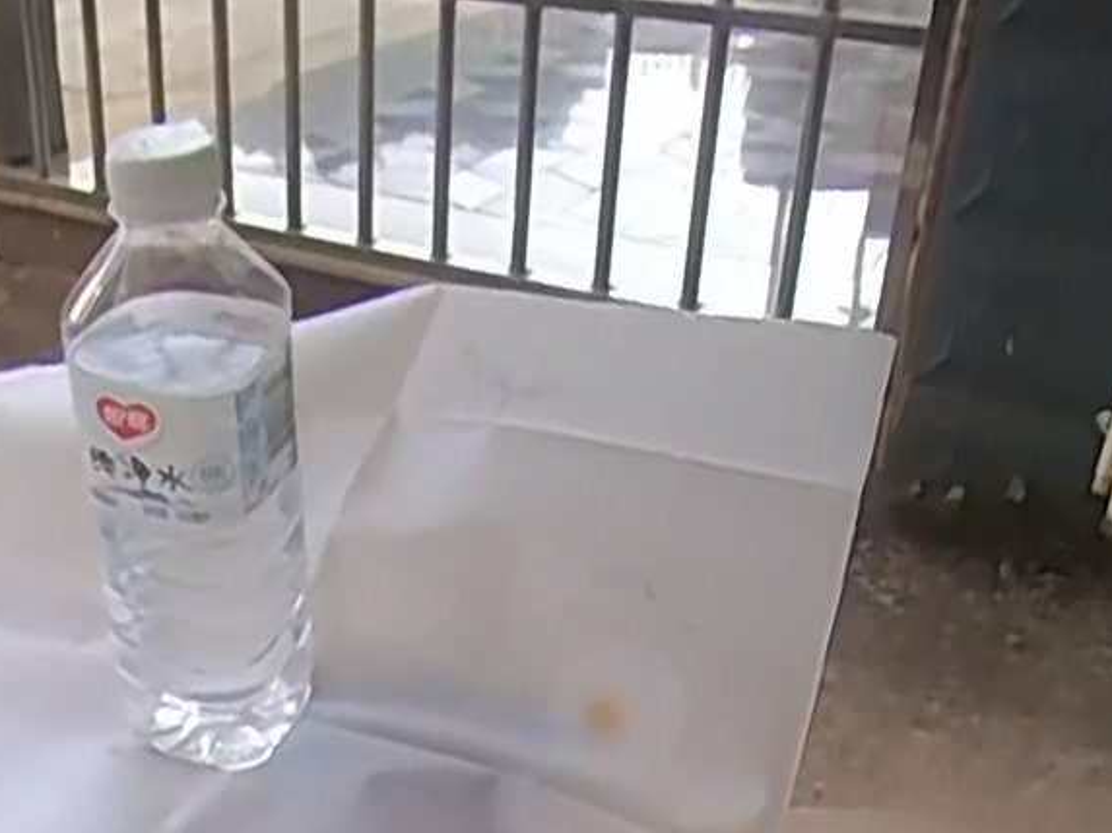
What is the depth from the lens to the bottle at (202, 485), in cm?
45.4
